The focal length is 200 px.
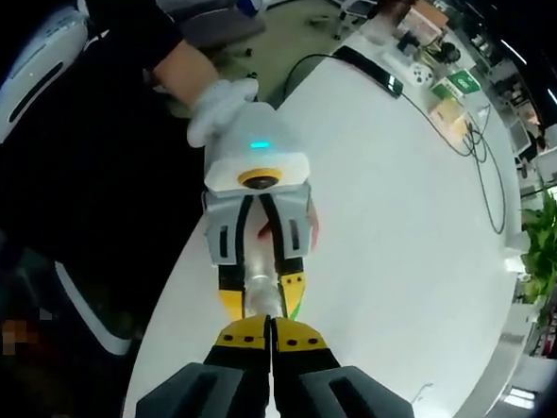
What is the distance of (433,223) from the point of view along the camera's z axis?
0.933 ft

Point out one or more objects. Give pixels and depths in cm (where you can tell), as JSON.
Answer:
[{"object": "plant", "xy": [539, 253]}, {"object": "bottle", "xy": [261, 289], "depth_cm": 16.3}, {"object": "black cable", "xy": [481, 166]}]

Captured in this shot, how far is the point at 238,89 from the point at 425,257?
0.36 meters

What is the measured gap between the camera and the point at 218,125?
109mm

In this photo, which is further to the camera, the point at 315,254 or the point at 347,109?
the point at 347,109

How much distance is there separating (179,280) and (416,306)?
14.54 inches

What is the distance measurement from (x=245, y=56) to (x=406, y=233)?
1.60 m

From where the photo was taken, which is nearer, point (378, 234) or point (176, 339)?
point (176, 339)

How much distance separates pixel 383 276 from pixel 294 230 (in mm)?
182

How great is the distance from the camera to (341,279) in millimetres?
242

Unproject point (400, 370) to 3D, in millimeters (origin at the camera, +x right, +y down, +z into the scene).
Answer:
(232, 297, 227)

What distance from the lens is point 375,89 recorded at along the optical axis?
31.6cm

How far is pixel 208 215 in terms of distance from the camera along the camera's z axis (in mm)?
161

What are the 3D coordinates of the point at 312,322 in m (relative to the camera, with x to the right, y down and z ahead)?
(0.045, 0.146, 0.227)

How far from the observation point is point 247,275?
0.749 feet

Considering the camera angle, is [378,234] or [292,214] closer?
[292,214]

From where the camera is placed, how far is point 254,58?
3.967ft

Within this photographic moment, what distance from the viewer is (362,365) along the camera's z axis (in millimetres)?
222
